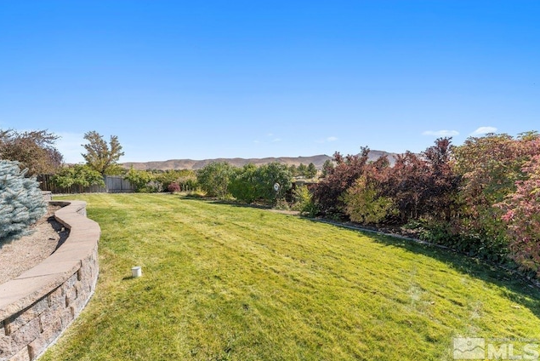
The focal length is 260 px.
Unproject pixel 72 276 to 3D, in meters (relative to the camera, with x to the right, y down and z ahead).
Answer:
(-1.99, 0.97, 2.57)

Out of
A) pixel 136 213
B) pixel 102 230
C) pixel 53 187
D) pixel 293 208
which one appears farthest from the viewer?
pixel 53 187

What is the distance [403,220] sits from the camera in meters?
7.81

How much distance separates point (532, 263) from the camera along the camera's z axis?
3620 mm

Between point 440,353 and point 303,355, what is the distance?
4.06 feet

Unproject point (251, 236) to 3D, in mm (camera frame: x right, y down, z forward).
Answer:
(-424, 1281, 5856)

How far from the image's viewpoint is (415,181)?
22.7 feet

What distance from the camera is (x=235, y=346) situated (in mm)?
2271

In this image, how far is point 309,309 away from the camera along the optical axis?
286 cm

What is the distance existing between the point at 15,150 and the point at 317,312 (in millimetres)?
12475

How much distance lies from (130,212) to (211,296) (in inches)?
263

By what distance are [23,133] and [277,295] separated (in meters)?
13.1

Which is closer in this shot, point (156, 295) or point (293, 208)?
point (156, 295)

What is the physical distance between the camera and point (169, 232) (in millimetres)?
5905

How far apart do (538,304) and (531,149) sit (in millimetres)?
3169

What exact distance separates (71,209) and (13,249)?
2495 mm

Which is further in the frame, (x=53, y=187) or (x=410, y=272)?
(x=53, y=187)

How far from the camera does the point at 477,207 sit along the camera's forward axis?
5655 millimetres

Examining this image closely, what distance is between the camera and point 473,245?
5.66m

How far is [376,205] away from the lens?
7.77 metres

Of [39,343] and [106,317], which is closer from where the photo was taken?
[39,343]

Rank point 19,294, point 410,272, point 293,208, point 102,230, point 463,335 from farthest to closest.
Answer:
point 293,208 > point 102,230 > point 410,272 > point 463,335 > point 19,294

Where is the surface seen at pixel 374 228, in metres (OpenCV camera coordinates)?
(3.12, 1.44, 7.63)
